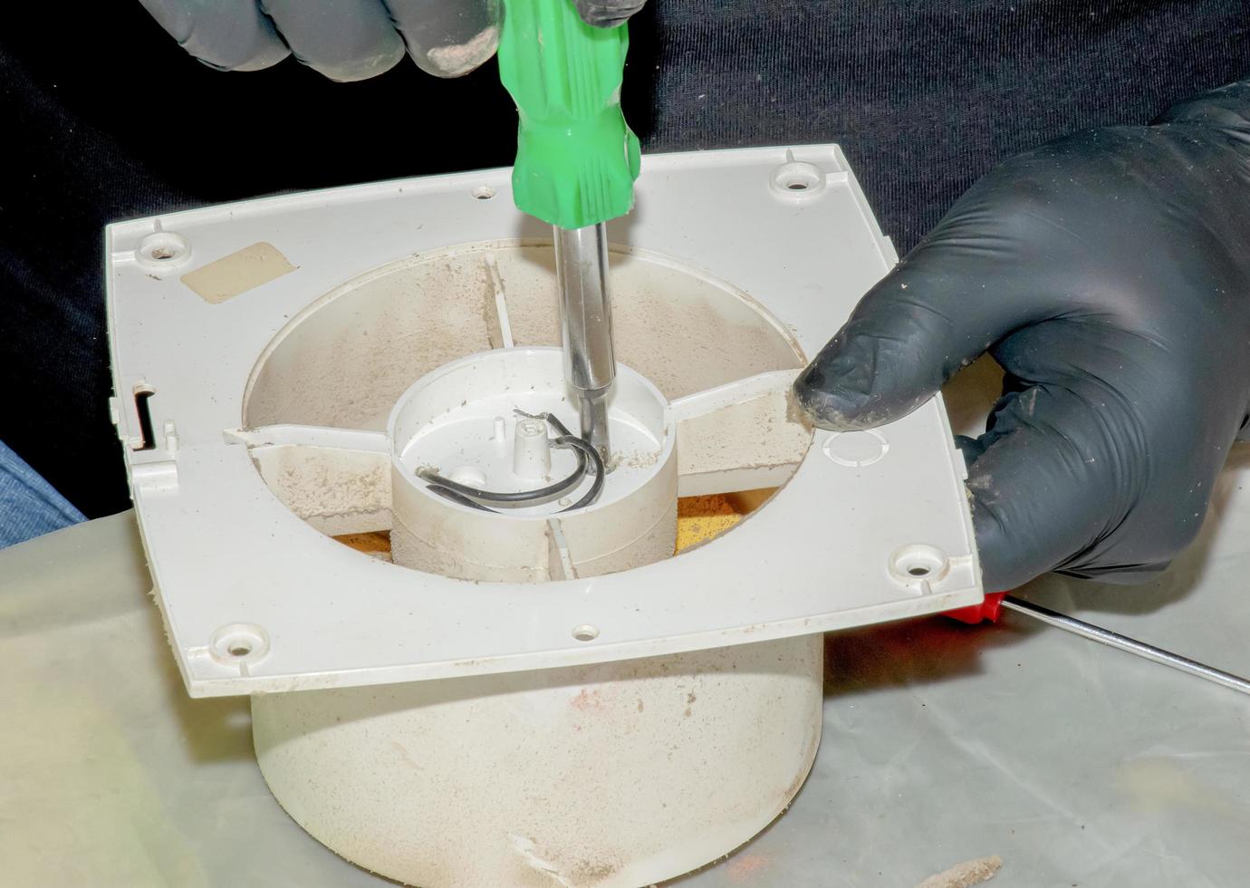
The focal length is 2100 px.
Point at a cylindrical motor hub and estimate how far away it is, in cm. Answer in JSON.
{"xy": [513, 466], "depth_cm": 39.6}
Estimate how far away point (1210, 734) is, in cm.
40.0
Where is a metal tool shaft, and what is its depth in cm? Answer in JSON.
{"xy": [585, 325], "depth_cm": 36.9}
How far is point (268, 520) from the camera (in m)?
0.35
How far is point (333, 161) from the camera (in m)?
0.47
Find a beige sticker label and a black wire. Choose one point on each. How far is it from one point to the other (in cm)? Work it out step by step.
Beige sticker label: pixel (237, 273), depth ≈ 39.7 cm
Black wire: pixel (529, 496), depth ≈ 37.7 cm
Gap across the image ≈ 7.0 cm
Depth gap = 39.7 - 37.7 = 2.0 cm
Total distance = √(gap across the image² + depth gap²) = √(7.0² + 2.0²) = 7.3 cm
